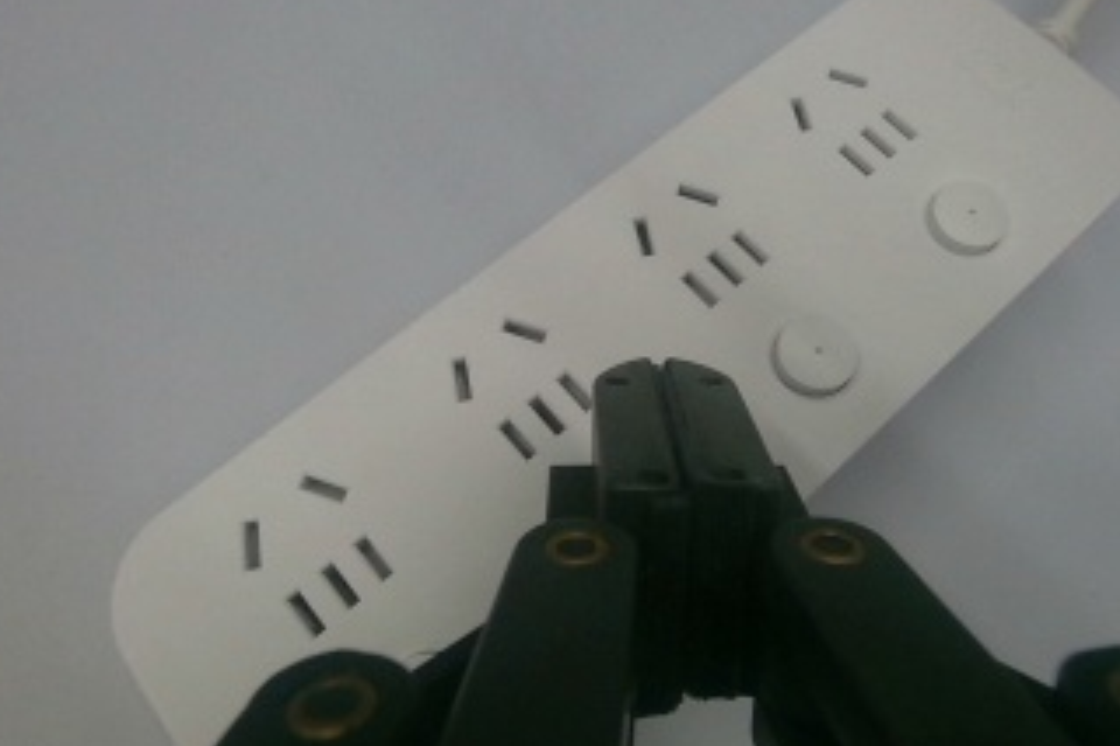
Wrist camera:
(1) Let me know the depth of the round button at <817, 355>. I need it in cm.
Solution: 12.9 cm.
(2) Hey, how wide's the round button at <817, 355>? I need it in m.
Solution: 0.015 m.
